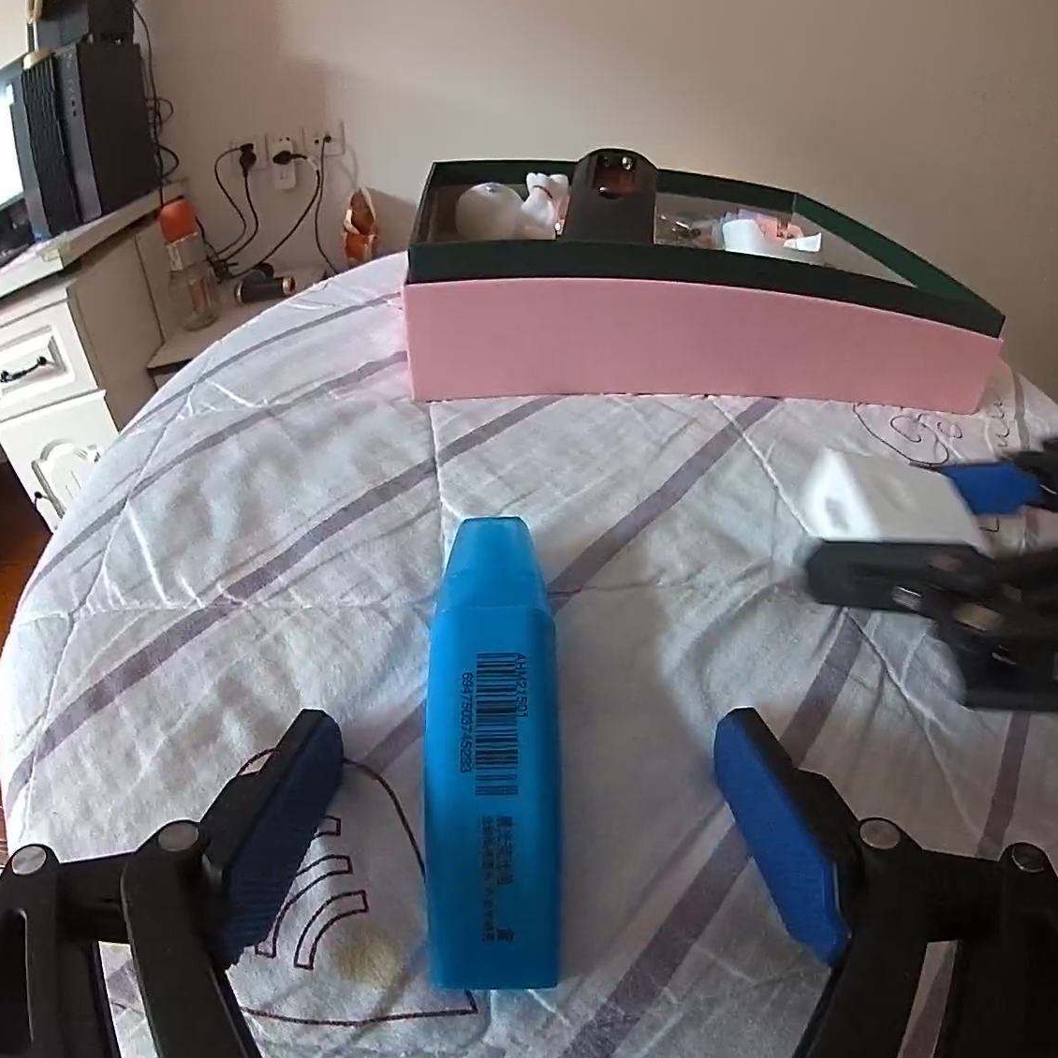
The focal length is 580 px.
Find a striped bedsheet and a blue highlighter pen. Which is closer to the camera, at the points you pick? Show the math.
Striped bedsheet: at (242, 567), depth ~ 14.1 cm
Blue highlighter pen: at (492, 770), depth ~ 9.3 cm
Comparison: 9.3 < 14.1
Closer: blue highlighter pen
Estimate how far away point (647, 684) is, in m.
0.122
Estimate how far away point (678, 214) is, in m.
0.356
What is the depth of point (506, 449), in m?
0.180
